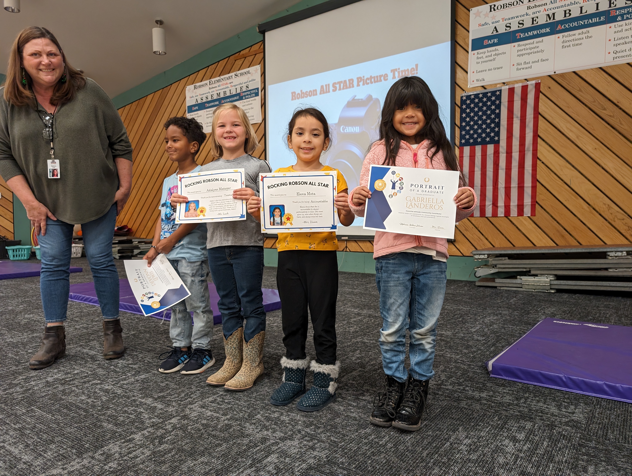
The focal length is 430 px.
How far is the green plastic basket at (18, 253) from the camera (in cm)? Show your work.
Edges: (5, 248), (31, 248)
True size ≈ 40.7 cm
Size in pixels = 31 - 5 = 26 px
Depth = focal length * true size / size in pixels = 430 * 40.7 / 26 = 673.1 cm
